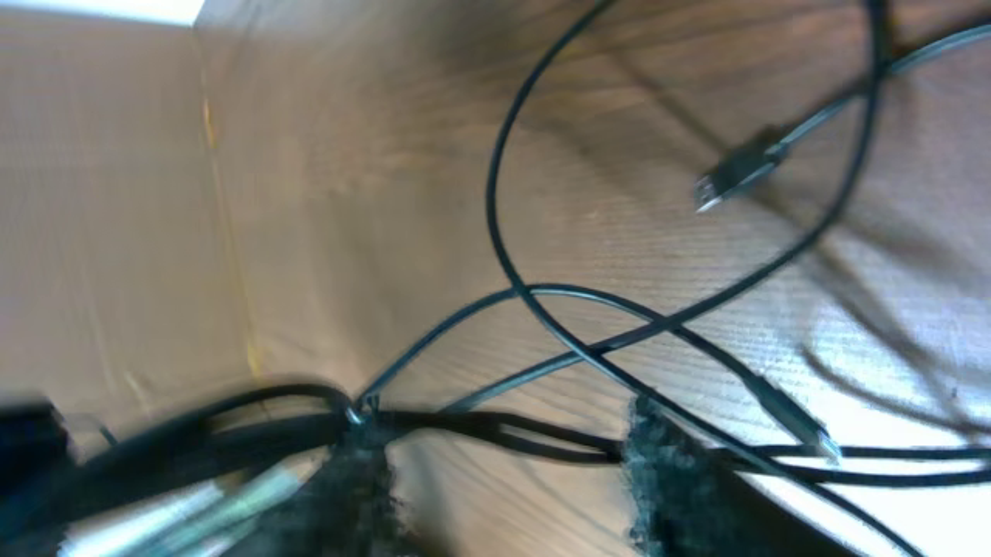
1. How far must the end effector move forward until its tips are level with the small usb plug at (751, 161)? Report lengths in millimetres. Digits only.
140
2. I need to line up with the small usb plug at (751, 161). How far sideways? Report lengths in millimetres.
109 right
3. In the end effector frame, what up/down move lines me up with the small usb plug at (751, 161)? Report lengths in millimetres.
28 up
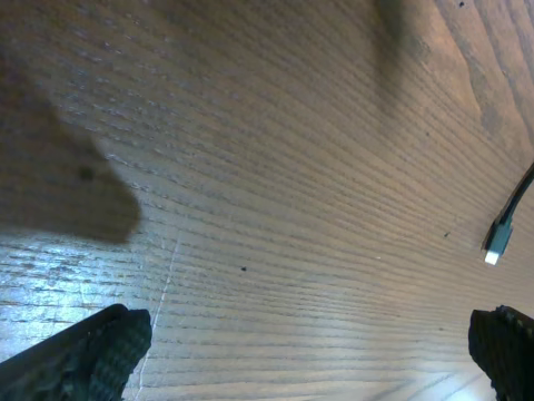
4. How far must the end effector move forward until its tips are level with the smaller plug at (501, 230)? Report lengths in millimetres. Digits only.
142
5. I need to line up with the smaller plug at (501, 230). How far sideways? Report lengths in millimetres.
130 right
